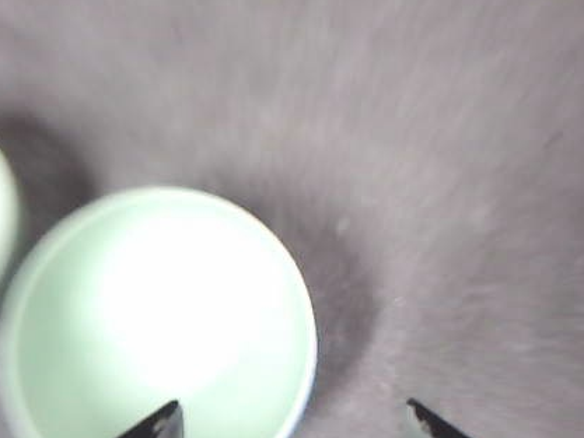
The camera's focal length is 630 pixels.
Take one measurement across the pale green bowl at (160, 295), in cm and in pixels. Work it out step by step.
Real size ≈ 14.0 cm
Edge pixels: (6, 303), (313, 380)
Size in the image = sqrt((313 - 6)^2 + (380 - 303)^2) = 317 px
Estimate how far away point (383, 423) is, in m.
0.32
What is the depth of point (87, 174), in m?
0.36
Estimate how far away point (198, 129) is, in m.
0.36
